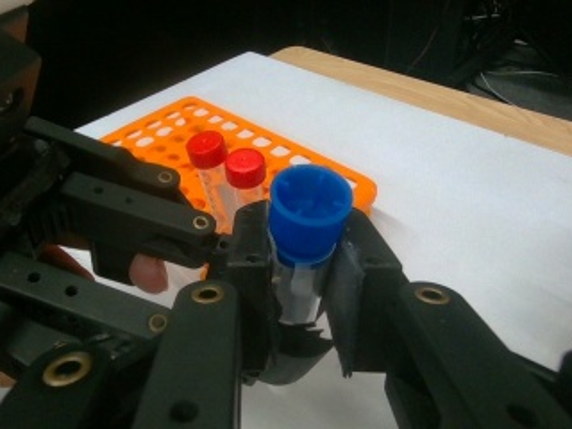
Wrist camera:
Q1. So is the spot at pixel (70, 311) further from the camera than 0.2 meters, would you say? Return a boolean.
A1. false

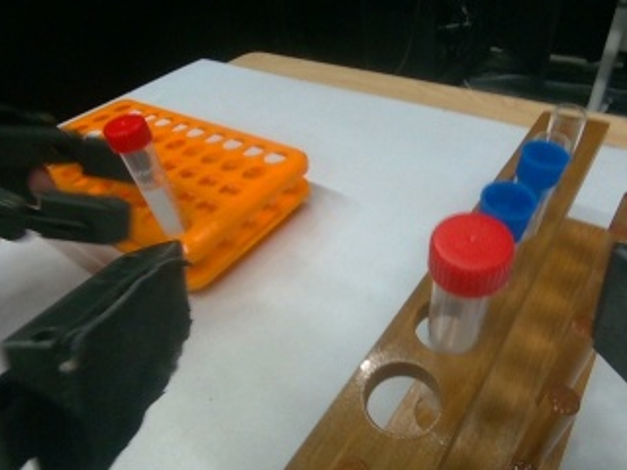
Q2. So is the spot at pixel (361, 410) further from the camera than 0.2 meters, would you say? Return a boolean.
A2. false

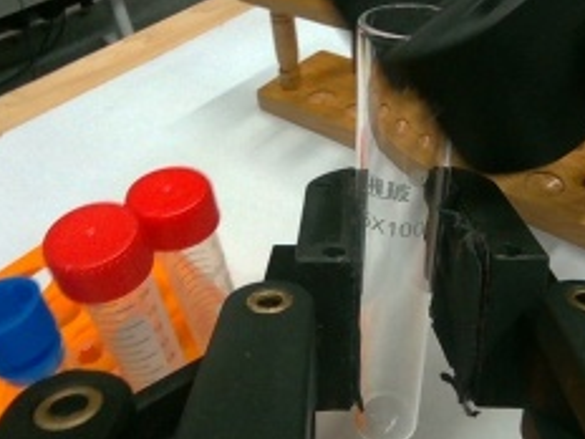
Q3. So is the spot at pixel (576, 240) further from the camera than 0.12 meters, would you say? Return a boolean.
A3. true

